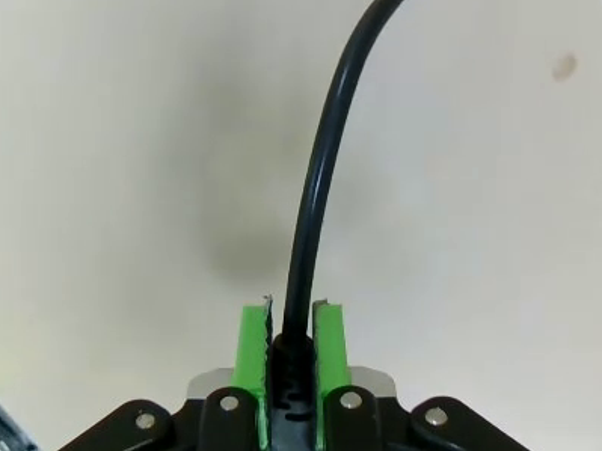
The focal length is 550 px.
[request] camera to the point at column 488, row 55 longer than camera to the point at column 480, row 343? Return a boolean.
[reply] false
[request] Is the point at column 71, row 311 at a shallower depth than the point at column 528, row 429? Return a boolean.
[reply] true
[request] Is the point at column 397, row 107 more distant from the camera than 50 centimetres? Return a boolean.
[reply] false
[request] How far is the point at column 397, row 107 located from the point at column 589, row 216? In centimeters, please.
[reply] approximately 13.1 centimetres
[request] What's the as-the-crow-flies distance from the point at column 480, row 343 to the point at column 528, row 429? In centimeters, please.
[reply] approximately 9.2 centimetres
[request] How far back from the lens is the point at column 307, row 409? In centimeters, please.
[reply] approximately 13.7 centimetres
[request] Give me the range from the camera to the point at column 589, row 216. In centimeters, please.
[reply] approximately 27.7 centimetres
